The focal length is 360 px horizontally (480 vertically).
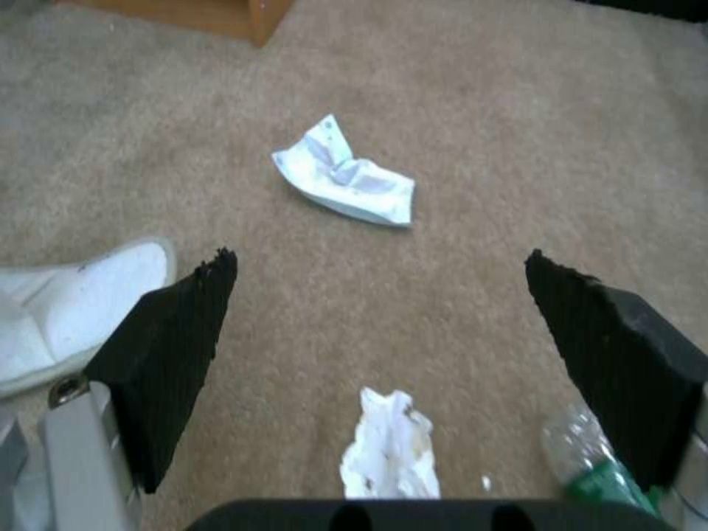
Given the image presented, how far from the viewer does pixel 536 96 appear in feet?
1.775

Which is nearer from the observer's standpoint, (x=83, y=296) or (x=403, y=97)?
(x=83, y=296)

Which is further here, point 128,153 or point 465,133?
point 465,133

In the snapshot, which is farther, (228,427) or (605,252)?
(605,252)

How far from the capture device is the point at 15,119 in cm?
44.2

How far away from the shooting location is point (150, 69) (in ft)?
1.703

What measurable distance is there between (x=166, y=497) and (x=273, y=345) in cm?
11.5

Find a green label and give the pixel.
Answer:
(606, 484)

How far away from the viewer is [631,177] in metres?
0.458

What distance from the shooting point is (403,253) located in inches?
14.98

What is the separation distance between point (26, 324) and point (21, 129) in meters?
0.272

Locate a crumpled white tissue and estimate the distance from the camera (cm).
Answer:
(391,450), 27.3 cm

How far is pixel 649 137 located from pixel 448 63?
29.5 centimetres

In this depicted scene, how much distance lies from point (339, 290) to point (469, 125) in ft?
0.913

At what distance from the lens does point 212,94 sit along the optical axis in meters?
0.499

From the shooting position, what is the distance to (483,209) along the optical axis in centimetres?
41.7

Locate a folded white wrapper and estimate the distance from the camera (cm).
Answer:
(346,173), 38.9 cm

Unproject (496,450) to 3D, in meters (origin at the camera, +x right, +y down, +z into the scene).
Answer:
(0.113, 0.110, 0.286)

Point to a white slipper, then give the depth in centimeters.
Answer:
[81, 302], 28.4 centimeters

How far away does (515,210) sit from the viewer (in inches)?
16.47

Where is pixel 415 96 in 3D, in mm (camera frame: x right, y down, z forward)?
(88, -188, 524)
